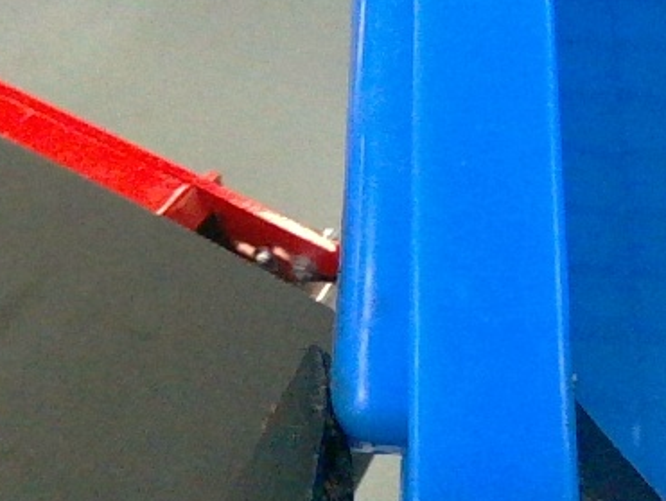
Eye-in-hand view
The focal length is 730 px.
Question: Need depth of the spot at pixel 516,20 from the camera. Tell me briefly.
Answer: I'd say 73 mm.

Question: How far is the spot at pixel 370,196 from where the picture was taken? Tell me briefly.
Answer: It's roughly 73 mm from the lens.

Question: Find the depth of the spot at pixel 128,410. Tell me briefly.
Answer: Somewhere near 372 mm.

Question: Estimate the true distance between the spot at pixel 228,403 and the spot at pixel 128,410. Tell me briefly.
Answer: roughly 50 mm

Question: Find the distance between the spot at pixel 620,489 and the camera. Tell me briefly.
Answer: Roughly 69 mm.

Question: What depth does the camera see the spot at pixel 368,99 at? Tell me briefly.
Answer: 75 mm from the camera.

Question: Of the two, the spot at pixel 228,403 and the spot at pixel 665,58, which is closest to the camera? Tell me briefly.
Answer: The spot at pixel 665,58 is nearer.

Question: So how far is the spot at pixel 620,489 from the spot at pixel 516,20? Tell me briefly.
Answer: That's roughly 47 mm.

